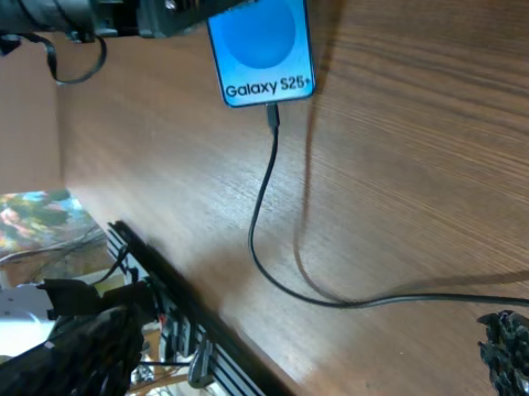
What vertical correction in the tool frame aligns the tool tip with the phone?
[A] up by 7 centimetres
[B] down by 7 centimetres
A
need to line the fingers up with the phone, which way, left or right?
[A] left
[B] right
A
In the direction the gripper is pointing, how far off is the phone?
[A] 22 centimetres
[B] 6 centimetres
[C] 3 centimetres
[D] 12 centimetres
A
